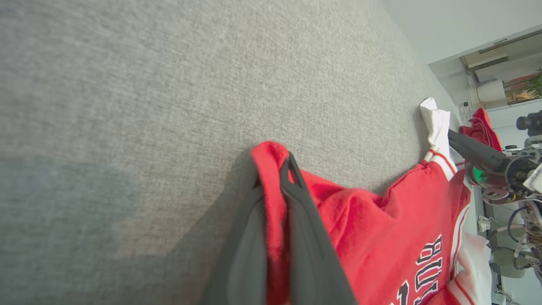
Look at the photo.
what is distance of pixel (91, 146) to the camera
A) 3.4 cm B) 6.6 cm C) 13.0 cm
B)
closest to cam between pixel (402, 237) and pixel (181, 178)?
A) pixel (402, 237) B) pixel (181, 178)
B)
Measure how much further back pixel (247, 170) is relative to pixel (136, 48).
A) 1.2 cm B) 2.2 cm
B)
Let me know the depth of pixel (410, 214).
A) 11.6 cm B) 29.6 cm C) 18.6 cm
C)
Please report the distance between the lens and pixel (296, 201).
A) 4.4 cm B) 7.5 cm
B)
